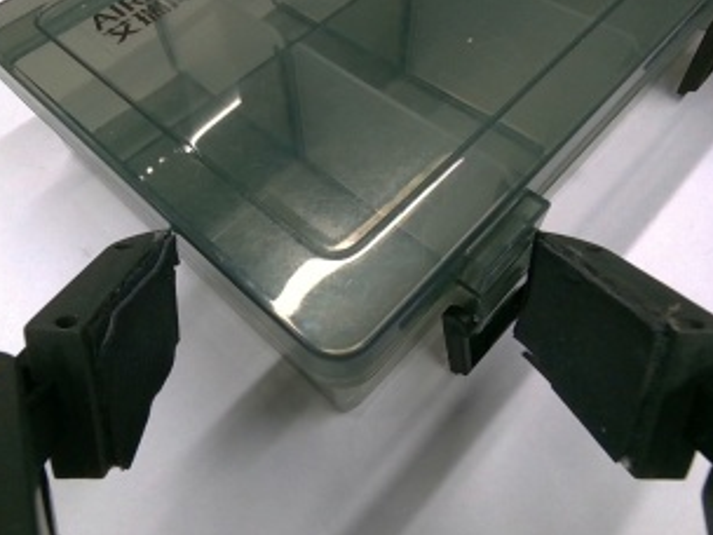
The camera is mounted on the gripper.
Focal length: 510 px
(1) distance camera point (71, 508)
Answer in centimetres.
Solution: Approximately 10.9 centimetres.
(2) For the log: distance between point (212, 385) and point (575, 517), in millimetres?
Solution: Approximately 84 millimetres.
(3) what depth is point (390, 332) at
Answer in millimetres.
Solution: Approximately 81 millimetres.
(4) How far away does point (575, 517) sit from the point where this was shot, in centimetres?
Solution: Approximately 10.8 centimetres.
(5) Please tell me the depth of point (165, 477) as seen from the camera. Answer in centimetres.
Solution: Approximately 11.2 centimetres.
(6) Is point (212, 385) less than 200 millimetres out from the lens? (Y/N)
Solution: Y.
